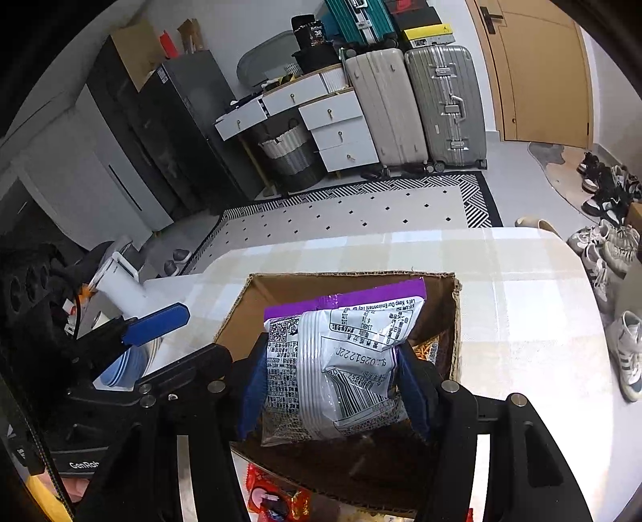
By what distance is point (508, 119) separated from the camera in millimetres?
1265

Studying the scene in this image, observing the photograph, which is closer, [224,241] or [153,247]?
[224,241]

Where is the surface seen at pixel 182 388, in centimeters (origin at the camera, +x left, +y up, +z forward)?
(6.4, -4.7, 8.3)

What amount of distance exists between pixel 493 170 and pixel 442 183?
0.395m

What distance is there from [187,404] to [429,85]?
1494 mm

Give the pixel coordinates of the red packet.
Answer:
[273, 498]

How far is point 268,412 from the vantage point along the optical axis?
0.305 feet

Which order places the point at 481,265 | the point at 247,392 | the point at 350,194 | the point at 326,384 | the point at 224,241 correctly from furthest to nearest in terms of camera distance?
1. the point at 224,241
2. the point at 350,194
3. the point at 481,265
4. the point at 326,384
5. the point at 247,392

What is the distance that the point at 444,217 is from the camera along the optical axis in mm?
1031

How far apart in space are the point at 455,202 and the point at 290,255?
1.004m

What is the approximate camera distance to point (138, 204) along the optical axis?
2.518 meters

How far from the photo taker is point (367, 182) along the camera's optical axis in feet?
4.977

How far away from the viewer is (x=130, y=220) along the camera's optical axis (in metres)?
2.606

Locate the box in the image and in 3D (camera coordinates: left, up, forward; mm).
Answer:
(456, 321), at (-78, -28, 138)

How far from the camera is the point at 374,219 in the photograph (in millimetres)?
1210

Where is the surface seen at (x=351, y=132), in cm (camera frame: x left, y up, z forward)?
(-12.8, 90.9, 134.5)

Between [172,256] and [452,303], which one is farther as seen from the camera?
[172,256]

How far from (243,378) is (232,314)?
157mm

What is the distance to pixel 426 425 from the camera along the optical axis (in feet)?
0.200
